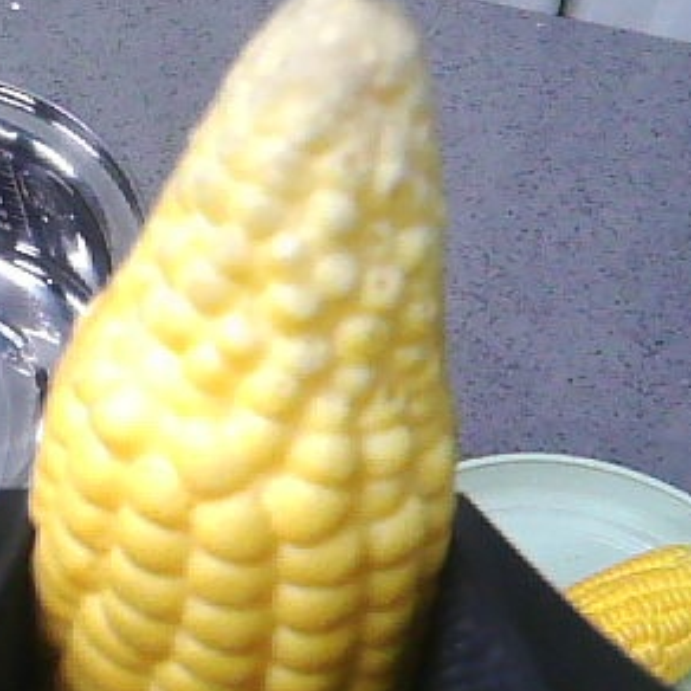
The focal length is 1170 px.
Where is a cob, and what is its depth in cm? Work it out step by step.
Pixel: (242, 498)
Edge pixels: (44, 421), (452, 455)
Apparent size = √((452 - 44)² + (455 - 421)²) = 409 px
Actual size ≈ 3.5 cm
Depth = focal length · actual size / apparent size = 1170 · 3.5 / 409 = 10.0 cm
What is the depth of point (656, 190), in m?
0.60
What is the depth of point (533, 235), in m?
0.59
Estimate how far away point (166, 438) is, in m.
0.09
